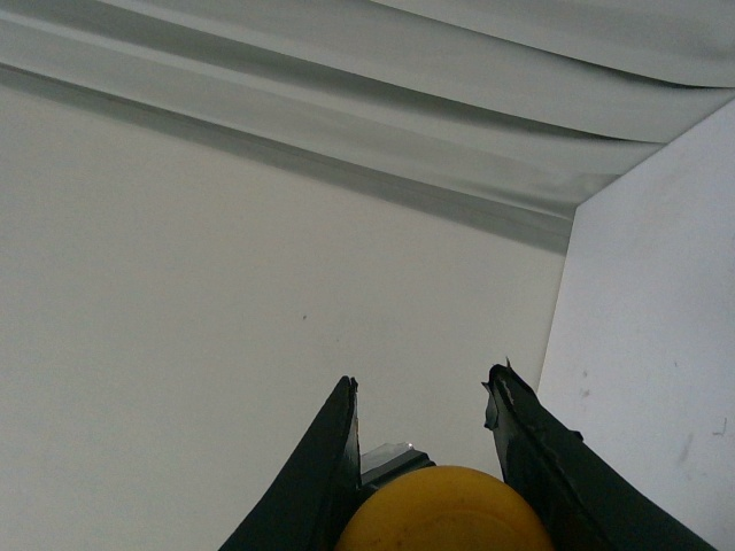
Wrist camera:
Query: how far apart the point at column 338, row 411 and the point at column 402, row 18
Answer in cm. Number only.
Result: 46.0
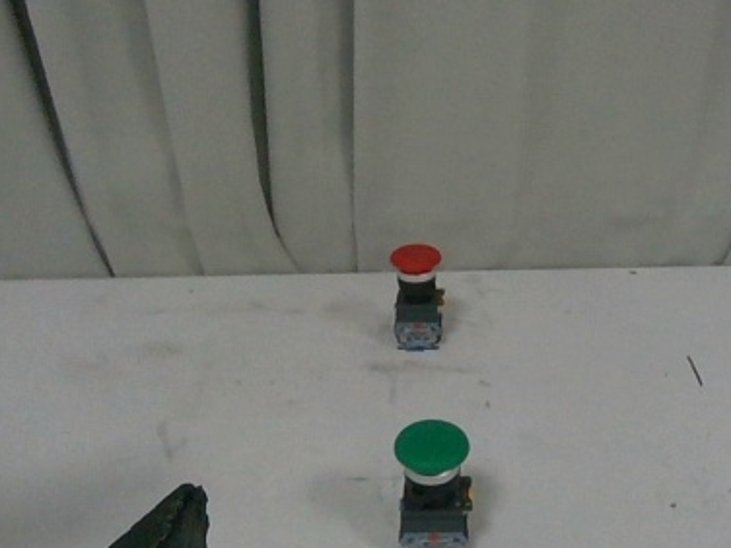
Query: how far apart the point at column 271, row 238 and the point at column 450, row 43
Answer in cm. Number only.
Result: 23.3
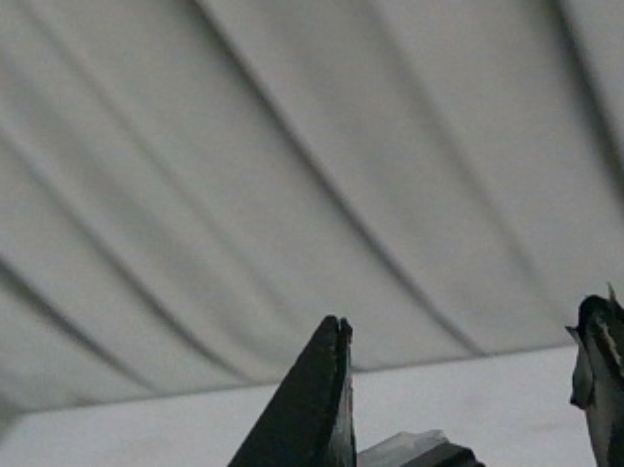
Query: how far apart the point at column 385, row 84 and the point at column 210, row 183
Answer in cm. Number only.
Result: 14.8
